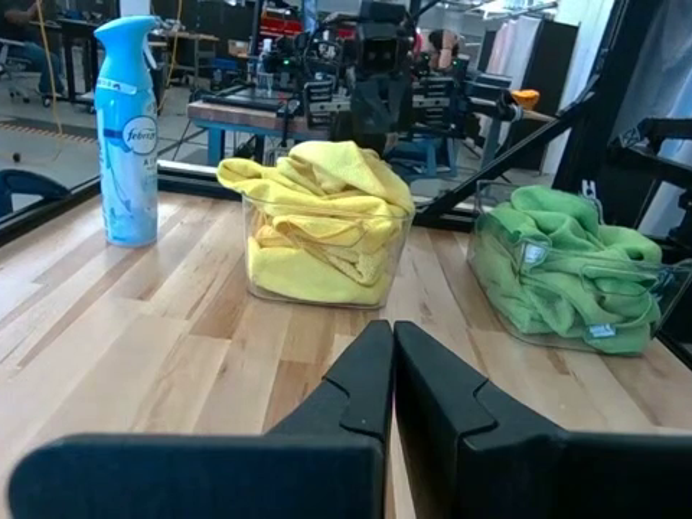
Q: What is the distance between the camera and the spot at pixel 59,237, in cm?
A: Close to 54.1 cm.
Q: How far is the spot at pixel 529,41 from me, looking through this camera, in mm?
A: 4282 mm or so.
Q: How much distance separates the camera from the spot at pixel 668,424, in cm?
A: That's 37.6 cm.
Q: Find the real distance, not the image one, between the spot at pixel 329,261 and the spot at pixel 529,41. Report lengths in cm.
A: ~466.9 cm
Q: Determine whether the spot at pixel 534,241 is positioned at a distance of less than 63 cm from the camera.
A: yes
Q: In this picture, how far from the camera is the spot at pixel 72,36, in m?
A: Maybe 4.292 m.
